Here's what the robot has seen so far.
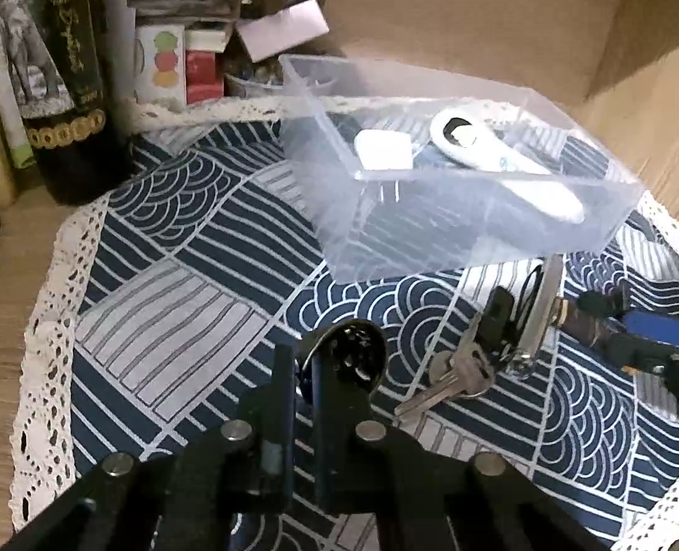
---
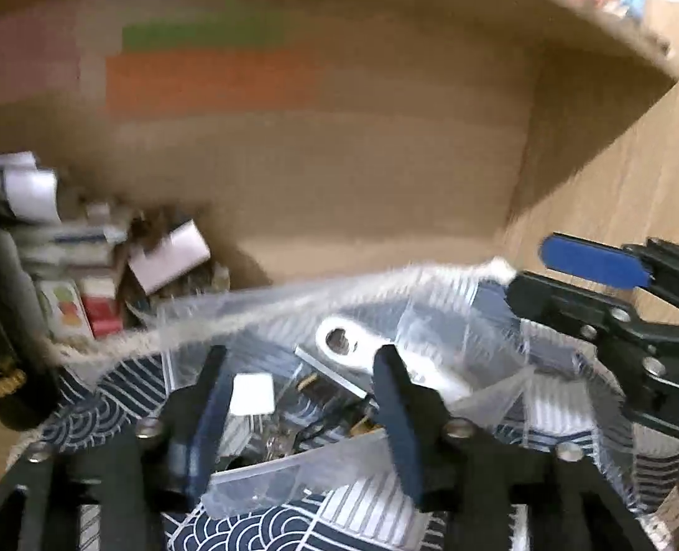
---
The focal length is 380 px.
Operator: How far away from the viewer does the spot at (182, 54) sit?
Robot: Around 28.7 cm.
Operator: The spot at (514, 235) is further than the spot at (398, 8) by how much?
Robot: Around 20.4 cm.
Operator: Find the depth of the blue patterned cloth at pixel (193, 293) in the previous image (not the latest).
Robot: Around 18.2 cm.
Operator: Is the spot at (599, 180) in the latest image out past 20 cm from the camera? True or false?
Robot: True.
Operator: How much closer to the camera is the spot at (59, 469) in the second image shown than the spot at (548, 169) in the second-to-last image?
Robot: 26.9 cm.
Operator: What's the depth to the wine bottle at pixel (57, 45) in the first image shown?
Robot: Around 13.5 cm.
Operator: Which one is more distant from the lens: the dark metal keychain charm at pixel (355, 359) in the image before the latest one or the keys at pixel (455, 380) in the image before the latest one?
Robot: The keys.
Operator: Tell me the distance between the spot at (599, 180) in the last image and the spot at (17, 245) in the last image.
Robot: Around 59.4 cm.
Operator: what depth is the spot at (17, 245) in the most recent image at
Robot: Around 21.4 cm.
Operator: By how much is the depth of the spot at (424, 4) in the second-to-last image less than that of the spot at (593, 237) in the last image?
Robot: 6.8 cm.
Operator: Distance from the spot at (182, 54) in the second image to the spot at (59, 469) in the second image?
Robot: Around 34.7 cm.
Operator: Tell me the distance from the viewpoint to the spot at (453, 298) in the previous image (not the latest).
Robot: Around 21.0 cm.
